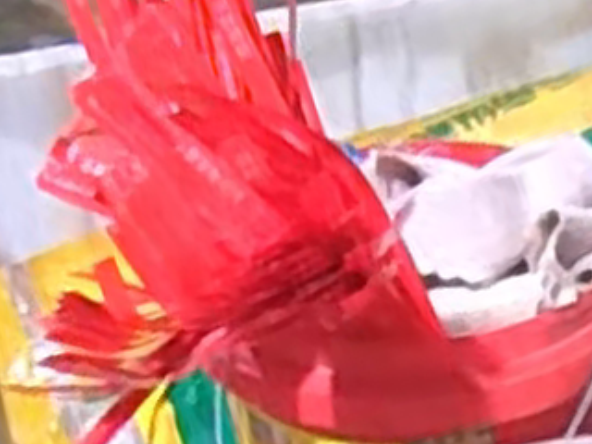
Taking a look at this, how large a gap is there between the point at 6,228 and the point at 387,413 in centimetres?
42.2

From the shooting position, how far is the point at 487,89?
0.934 m

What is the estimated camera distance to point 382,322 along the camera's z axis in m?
0.537

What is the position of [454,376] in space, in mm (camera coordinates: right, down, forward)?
(62, 61, 538)

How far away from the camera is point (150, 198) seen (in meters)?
0.462

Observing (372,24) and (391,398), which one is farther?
(372,24)

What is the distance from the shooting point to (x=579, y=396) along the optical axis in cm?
55.1

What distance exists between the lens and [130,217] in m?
0.457

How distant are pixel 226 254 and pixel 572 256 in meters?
0.161

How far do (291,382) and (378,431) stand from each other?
42 millimetres

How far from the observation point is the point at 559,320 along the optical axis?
545 millimetres

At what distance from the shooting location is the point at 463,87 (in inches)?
36.75

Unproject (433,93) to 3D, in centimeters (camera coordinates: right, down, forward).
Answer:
(9.4, -8.7, 93.5)

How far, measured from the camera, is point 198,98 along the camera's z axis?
47.8 centimetres

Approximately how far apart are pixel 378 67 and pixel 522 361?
0.409 m

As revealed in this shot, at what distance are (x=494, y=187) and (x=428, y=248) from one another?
40 mm

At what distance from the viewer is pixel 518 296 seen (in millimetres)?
551

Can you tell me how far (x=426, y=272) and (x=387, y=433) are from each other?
0.068m

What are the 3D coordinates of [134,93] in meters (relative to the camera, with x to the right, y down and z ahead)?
(-0.060, -0.047, 0.505)
